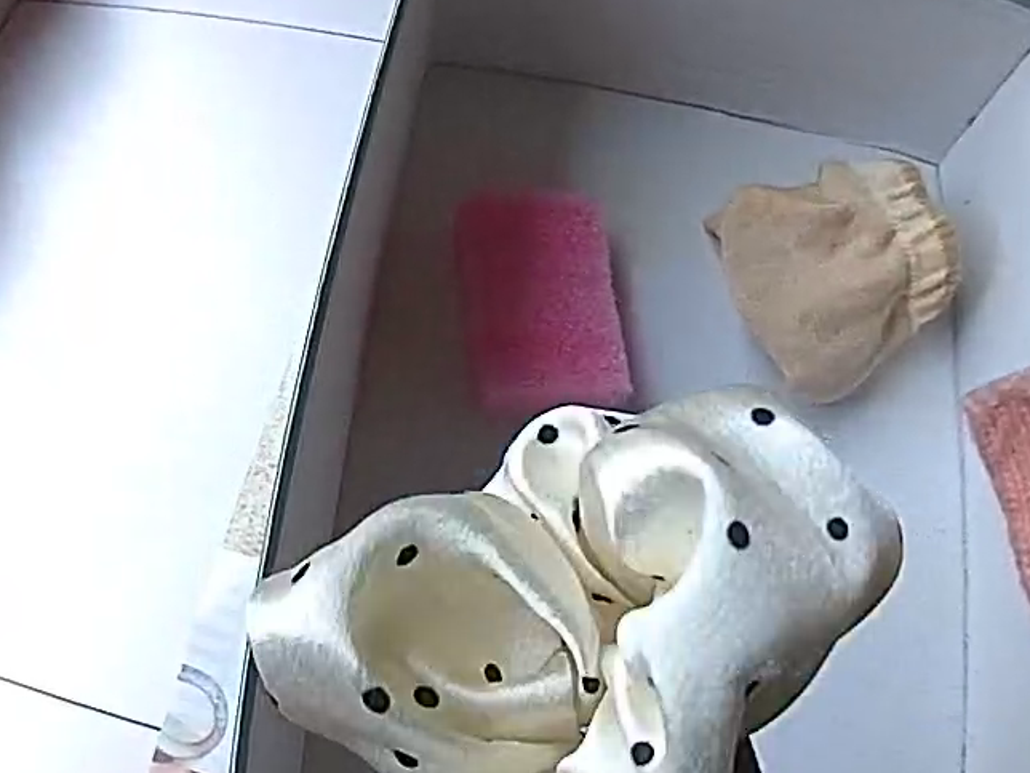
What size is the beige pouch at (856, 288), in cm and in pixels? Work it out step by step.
Actual size ≈ 6.3 cm
Edge pixels: (800, 185), (894, 358)
Apparent size = √((894 - 800)² + (358 - 185)²) = 197 px
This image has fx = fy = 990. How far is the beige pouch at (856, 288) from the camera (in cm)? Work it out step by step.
Distance from the camera = focal length · actual size / apparent size = 990 · 6.3 / 197 = 31.7 cm
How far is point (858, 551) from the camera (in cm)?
9.5
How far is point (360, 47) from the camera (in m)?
0.999
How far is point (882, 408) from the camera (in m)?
0.316
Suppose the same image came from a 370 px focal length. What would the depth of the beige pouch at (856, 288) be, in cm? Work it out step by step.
Distance from the camera = focal length · actual size / apparent size = 370 · 6.3 / 197 = 11.8 cm
